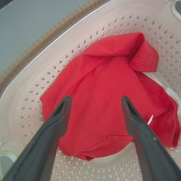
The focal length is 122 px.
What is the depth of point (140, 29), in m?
0.204
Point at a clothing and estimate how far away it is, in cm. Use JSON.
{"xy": [107, 82], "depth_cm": 21.0}
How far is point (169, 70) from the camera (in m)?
0.224
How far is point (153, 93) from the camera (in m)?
0.216
